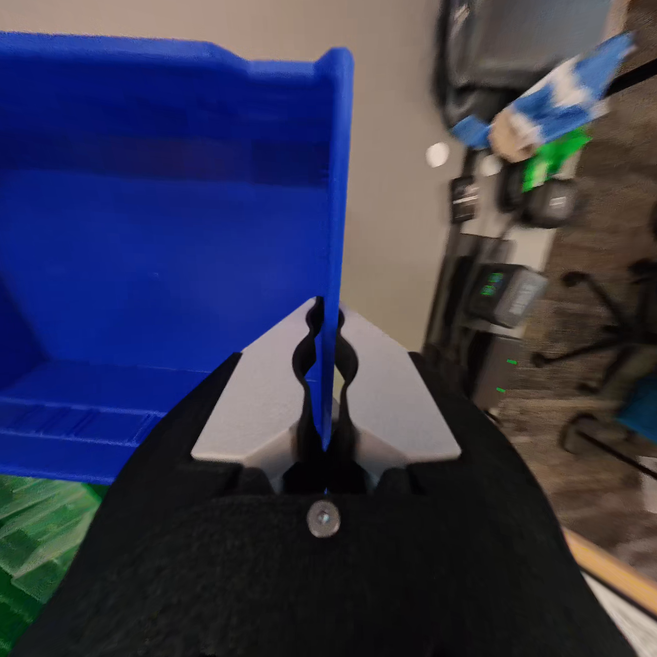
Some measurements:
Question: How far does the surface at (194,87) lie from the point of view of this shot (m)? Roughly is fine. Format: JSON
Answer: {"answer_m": 0.10}

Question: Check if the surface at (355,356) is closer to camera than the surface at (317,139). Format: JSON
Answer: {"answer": true}

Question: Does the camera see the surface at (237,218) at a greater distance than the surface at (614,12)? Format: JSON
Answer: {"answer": false}

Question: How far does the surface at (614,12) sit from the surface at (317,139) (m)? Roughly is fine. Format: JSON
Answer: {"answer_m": 0.46}

